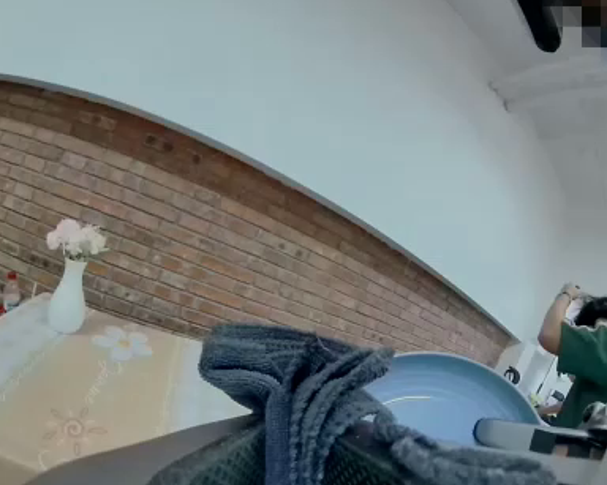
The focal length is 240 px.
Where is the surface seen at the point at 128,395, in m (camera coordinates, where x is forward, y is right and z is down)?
(0.399, -0.411, 0.337)

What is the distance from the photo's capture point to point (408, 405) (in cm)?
17.8

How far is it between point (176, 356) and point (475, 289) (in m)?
1.718

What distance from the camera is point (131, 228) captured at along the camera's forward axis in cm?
83.7

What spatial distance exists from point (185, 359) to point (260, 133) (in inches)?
32.93

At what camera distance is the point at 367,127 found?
3.371 feet

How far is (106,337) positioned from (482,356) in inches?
108.54

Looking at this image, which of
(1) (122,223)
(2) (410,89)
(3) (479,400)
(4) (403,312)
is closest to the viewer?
(3) (479,400)

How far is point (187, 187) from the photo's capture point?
2.996 ft

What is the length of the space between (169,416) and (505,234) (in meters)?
2.132

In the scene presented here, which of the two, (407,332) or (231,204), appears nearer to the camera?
(231,204)

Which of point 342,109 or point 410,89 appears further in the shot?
point 410,89

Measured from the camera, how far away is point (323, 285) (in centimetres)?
114.5

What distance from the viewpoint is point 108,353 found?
19.61 inches

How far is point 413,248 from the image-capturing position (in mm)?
1152

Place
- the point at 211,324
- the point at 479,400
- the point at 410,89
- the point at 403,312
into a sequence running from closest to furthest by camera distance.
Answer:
the point at 479,400 → the point at 211,324 → the point at 410,89 → the point at 403,312

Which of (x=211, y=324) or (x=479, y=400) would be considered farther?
(x=211, y=324)

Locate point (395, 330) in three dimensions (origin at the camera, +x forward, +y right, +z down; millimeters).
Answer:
(1339, 574, 523)

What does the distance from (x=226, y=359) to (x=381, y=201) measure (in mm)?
1078

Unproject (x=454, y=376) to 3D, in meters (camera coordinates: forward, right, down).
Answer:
(0.179, 0.145, 0.119)

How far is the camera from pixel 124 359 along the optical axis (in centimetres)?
50.9

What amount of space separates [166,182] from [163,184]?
0.014m

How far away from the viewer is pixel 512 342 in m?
1.913
